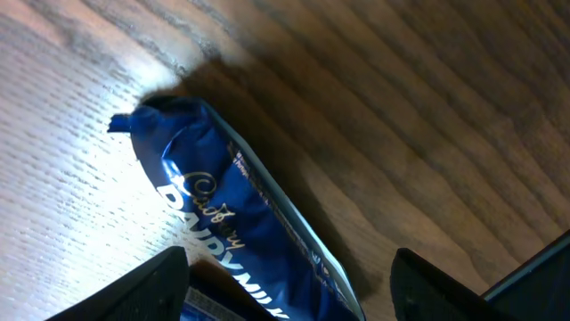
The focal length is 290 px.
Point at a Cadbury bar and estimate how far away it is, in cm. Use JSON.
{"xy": [223, 214], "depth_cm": 9.4}
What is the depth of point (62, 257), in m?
0.135
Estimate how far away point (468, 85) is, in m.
0.107
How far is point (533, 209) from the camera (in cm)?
13.3
